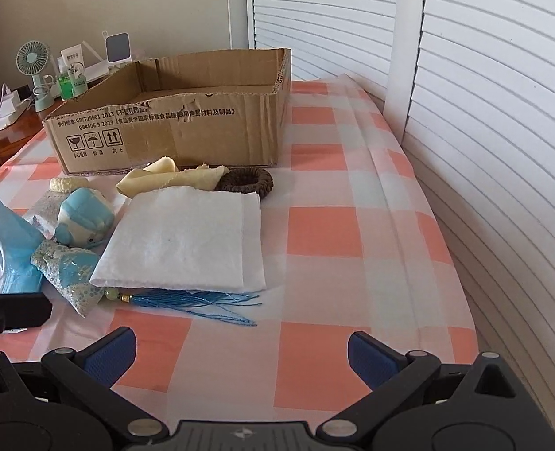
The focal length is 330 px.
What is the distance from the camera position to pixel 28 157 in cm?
38.1

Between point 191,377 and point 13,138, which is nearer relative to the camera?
point 191,377

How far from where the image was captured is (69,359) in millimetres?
77

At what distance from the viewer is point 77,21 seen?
765mm

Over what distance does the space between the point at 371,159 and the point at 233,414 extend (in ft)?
0.932

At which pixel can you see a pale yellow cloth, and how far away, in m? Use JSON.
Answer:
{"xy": [170, 178], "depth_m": 0.269}

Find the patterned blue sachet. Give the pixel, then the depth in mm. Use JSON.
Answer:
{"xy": [71, 275], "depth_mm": 193}

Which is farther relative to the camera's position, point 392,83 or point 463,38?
point 392,83

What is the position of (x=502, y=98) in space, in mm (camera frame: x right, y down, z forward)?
(239, -138, 270)

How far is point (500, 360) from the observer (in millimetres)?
75

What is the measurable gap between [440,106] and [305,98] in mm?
199

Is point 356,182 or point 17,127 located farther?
point 17,127

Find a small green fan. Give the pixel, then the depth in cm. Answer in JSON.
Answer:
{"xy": [33, 63], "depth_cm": 64.6}

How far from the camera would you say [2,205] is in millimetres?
175

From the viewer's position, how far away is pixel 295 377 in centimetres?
16.6

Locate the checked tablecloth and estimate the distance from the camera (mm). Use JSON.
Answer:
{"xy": [325, 231], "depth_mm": 255}

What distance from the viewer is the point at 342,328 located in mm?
191

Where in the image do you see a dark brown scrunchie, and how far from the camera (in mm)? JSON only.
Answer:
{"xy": [248, 180], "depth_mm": 302}

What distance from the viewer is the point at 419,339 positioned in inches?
7.27

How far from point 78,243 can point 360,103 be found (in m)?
0.423

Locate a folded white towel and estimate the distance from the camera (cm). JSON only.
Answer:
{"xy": [188, 240], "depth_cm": 22.4}

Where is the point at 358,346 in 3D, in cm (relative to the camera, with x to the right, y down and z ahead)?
(3.3, 4.7, 12.3)

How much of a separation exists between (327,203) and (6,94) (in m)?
0.959
